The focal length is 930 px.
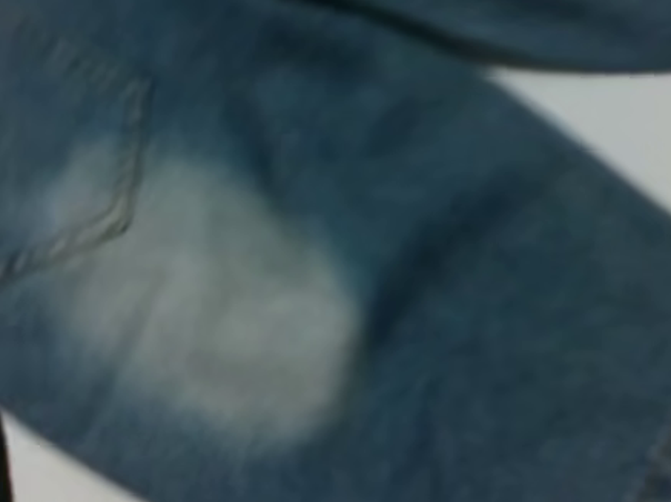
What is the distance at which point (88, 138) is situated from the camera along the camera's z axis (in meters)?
0.39

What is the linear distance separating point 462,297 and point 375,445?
0.07 metres

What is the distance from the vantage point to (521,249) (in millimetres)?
373

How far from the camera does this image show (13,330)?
370 mm

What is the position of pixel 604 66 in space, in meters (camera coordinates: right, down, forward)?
(0.115, -0.079, 0.399)

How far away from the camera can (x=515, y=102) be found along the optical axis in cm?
38.9

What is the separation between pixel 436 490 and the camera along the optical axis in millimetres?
347

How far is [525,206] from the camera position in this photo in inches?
14.84

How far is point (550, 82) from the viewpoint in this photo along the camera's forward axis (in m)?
0.40

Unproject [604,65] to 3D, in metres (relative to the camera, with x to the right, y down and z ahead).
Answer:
(0.115, -0.079, 0.399)

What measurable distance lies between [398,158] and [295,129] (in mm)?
45

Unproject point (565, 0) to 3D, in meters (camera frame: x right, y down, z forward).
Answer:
(0.098, -0.106, 0.397)

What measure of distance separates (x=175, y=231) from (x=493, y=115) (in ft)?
0.46

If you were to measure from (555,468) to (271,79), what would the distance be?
192 mm

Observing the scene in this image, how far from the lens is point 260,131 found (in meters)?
0.39

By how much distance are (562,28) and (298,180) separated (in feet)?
0.43

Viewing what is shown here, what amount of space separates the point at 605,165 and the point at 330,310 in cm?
12.9

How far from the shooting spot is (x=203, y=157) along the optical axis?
15.16 inches
